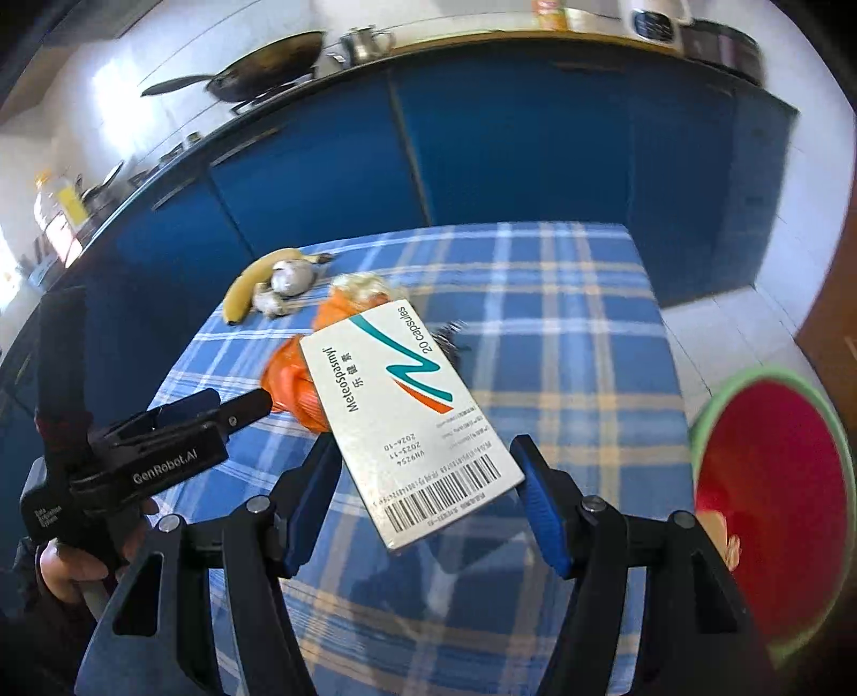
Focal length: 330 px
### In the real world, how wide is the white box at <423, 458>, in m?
Approximately 0.048 m.

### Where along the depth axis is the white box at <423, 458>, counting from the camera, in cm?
Approximately 9.9 cm.

